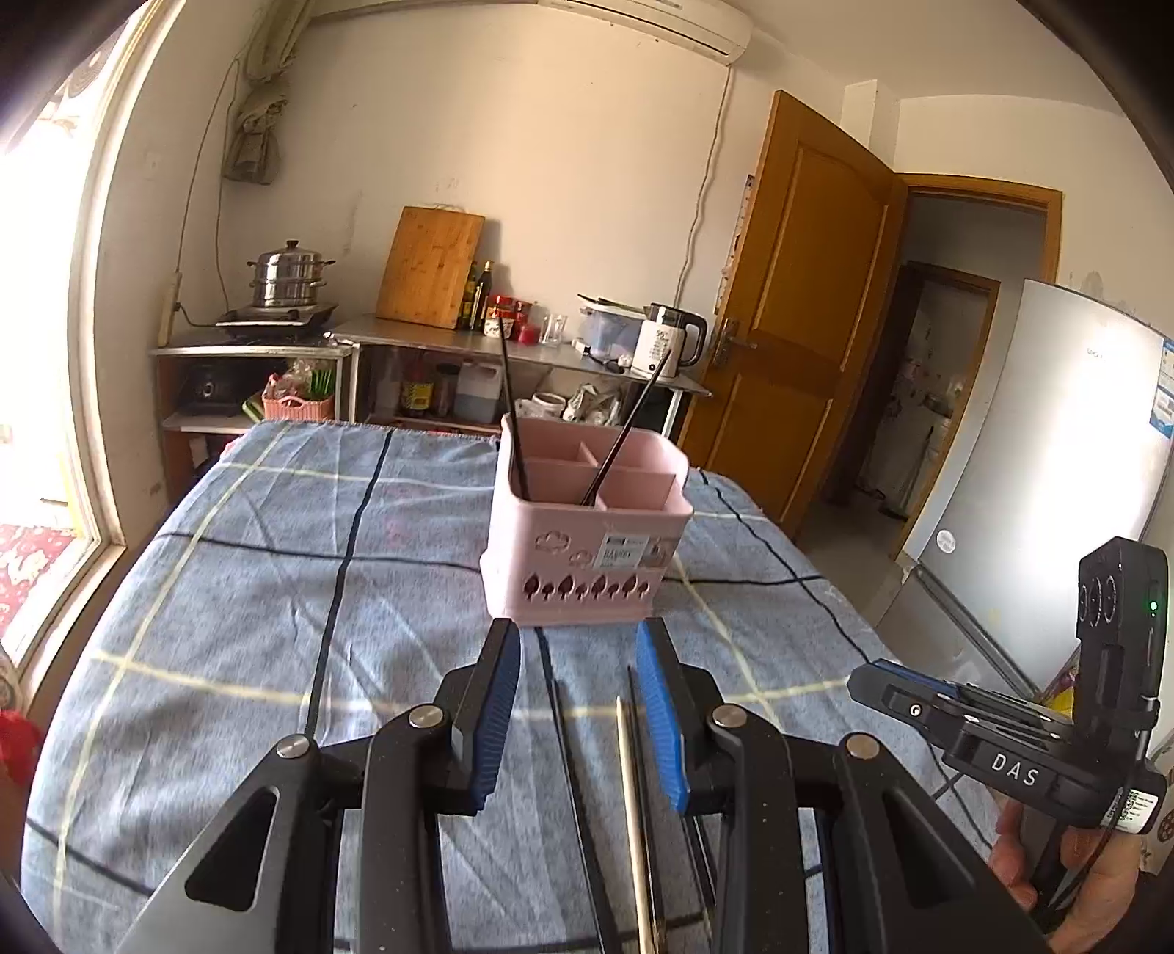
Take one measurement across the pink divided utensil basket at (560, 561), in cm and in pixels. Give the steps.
Actual span ≈ 17.1 cm
Opposite edges: (576, 623), (598, 426)
Span in the image = √((598 - 576)² + (623 - 426)²) = 198 px
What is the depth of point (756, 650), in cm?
37.8
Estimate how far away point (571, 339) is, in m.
1.667
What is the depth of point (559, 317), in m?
1.542
